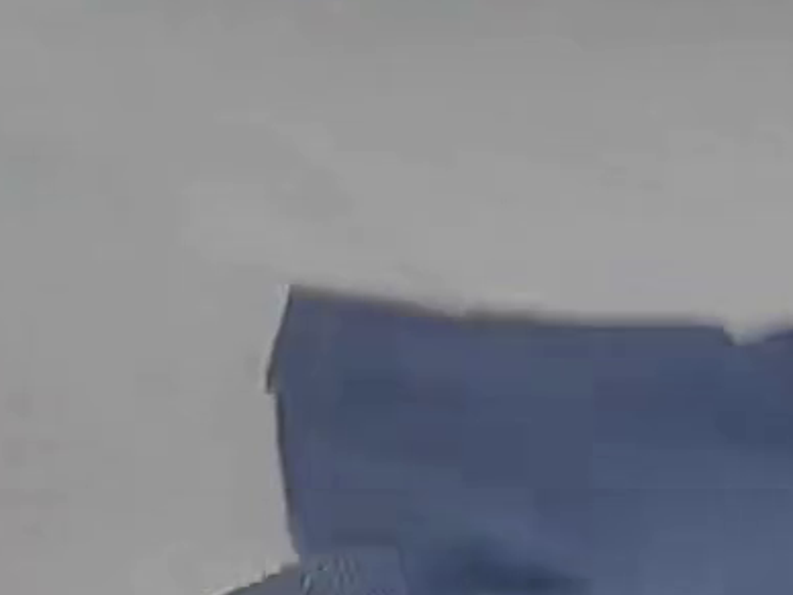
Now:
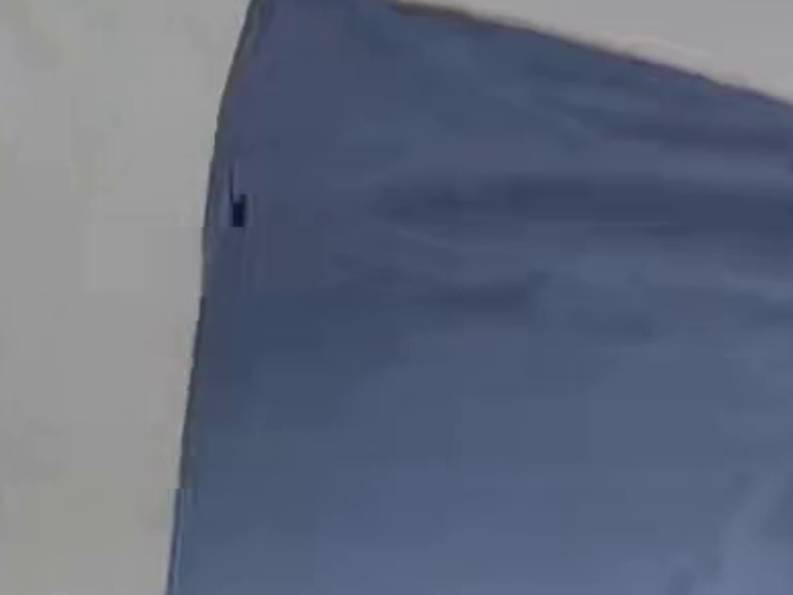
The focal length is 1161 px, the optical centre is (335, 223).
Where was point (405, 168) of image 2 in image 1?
[418, 583]
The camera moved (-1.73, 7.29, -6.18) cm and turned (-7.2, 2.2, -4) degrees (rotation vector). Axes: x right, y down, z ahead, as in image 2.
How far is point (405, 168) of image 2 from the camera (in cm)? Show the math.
In image 1: (418, 583)
Lens distortion: too large to triangulate
Estimated depth ≈ 35.9 cm
